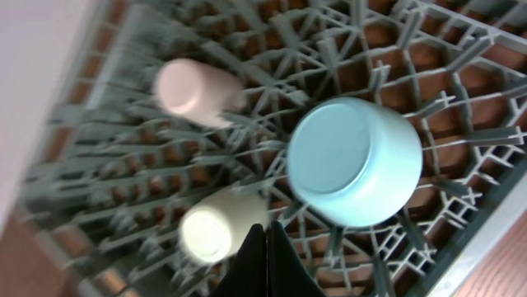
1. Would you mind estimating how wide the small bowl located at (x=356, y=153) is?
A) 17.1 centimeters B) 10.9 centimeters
B
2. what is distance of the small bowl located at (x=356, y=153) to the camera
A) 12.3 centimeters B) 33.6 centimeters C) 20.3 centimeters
C
